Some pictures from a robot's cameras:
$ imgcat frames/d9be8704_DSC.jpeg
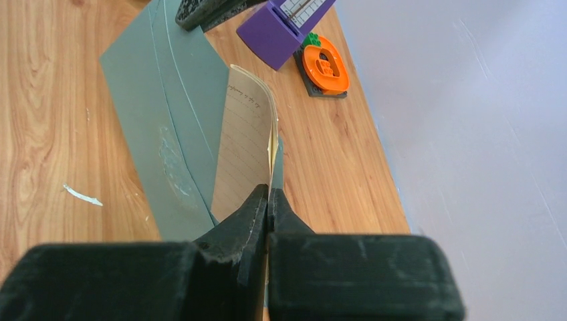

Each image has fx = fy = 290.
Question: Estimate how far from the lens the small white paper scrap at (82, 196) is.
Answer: 24.0 centimetres.

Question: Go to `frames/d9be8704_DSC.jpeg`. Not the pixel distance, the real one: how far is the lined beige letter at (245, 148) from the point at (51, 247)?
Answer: 12.0 centimetres.

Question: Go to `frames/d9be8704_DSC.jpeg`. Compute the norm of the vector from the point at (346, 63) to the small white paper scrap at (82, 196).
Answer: 62.3 centimetres.

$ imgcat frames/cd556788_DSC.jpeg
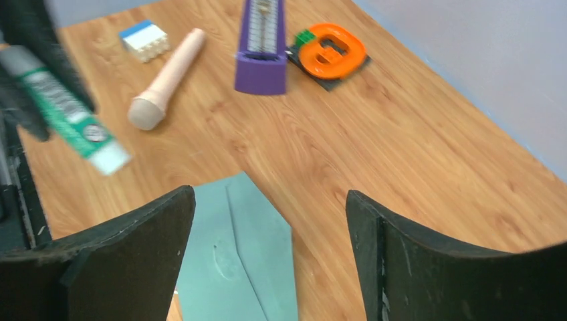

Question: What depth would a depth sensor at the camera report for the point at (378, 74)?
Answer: 56.3 centimetres.

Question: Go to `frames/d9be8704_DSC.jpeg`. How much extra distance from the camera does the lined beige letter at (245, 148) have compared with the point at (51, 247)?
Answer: 11.9 centimetres.

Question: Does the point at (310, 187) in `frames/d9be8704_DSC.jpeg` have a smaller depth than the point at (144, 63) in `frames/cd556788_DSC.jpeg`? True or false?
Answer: True.

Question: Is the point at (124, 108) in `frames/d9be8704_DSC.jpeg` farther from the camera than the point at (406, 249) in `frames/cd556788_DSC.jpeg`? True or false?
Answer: True.

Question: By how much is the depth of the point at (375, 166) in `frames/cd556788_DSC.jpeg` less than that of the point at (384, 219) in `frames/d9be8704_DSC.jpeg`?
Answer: 10.4 centimetres.

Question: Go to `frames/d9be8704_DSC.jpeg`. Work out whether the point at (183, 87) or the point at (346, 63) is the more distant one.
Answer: The point at (346, 63).

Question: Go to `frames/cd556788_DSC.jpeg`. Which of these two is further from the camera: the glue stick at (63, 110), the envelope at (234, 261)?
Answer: The envelope.

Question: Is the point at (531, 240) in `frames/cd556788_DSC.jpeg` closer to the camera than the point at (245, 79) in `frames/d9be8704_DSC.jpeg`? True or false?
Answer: False.

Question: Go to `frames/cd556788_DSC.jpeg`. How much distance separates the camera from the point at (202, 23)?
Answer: 59.3 centimetres.

